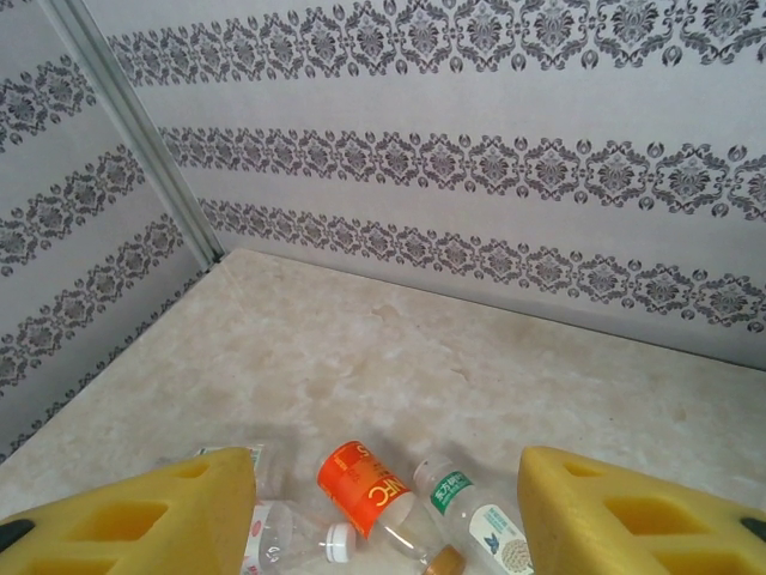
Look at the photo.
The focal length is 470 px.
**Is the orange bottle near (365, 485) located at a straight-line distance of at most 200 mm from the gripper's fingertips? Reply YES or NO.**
NO

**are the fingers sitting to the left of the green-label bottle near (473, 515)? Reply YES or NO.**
YES

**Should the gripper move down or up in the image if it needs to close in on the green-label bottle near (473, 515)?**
down

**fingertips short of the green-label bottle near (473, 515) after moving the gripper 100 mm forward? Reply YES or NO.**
YES

